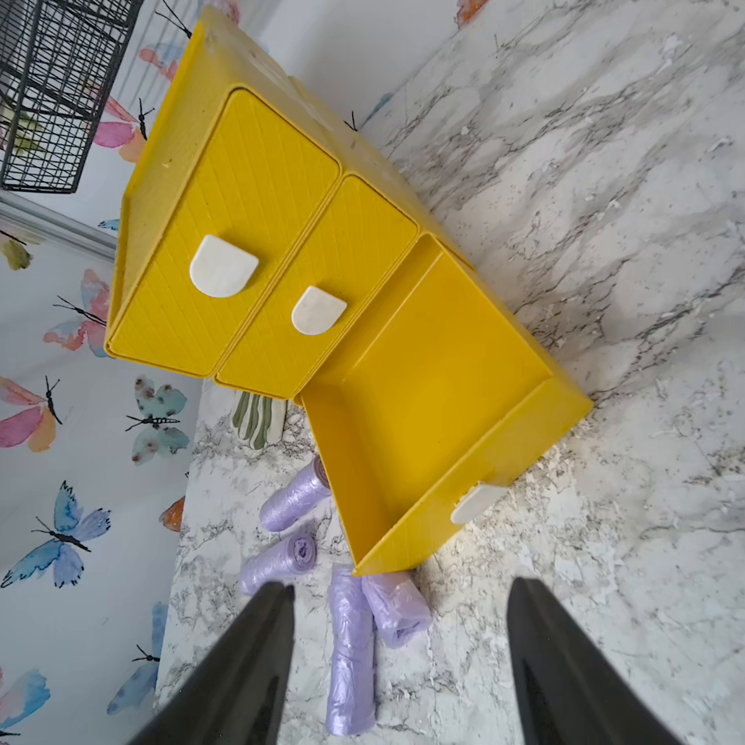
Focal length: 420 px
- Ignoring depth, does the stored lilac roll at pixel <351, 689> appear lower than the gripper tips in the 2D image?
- Yes.
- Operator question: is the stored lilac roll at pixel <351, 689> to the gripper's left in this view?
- Yes
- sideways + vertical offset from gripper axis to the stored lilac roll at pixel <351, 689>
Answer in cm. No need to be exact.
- The sideways and vertical offset from the gripper's axis to the stored lilac roll at pixel <351, 689> is 3 centimetres left and 25 centimetres down.
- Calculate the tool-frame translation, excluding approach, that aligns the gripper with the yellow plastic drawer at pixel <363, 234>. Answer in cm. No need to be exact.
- The gripper should go 2 centimetres left and 4 centimetres up.
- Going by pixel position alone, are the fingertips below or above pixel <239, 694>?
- The fingertips appear above pixel <239, 694> in the frame.
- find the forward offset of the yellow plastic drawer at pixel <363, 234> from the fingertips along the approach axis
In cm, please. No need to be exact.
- I'd say 23 centimetres.
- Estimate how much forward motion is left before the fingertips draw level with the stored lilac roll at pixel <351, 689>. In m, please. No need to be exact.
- 0.12 metres ahead.
